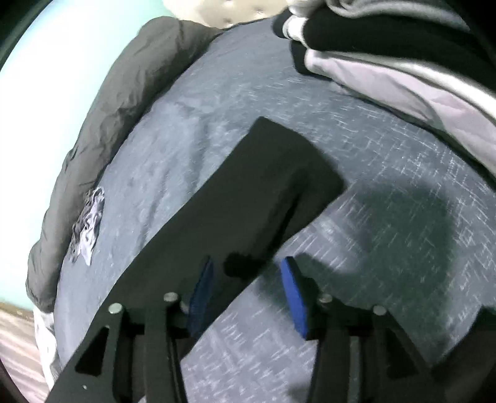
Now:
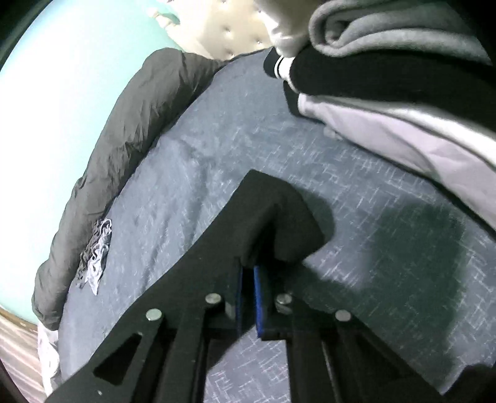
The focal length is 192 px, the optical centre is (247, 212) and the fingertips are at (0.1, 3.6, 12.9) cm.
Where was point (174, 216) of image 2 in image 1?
[174, 169]
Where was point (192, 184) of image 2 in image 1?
[192, 138]
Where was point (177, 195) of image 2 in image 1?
[176, 150]
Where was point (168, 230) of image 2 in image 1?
[167, 184]
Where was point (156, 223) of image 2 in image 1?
[154, 179]
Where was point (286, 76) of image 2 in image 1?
[297, 35]
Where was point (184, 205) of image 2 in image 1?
[185, 158]
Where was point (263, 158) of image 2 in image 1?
[268, 109]
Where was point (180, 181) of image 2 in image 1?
[179, 137]
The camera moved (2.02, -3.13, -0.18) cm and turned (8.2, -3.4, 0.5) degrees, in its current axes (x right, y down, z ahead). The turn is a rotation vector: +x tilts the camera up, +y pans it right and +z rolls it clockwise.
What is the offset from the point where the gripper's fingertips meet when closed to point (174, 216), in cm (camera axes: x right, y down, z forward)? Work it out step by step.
Match in image 1: (174, 169)
Lens distortion: too large to triangulate
Estimated depth ≈ 29.5 cm
Right of the camera ≈ -11.8 cm
Down from the camera ≈ 0.5 cm
Offset = (right, down, depth) - fingertips = (-11.8, 0.5, 29.5) - (0.1, 3.6, 12.9) = (-11.9, -3.1, 16.6) cm
Between the fingers? no
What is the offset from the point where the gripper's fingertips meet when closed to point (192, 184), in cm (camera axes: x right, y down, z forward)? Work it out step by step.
Match in image 1: (192, 138)
Lens distortion: too large to triangulate
Estimated depth ≈ 30.8 cm
Right of the camera ≈ -9.2 cm
Down from the camera ≈ -4.7 cm
Offset = (right, down, depth) - fingertips = (-9.2, -4.7, 30.8) - (0.1, 3.6, 12.9) = (-9.3, -8.3, 17.9) cm
Between the fingers? no
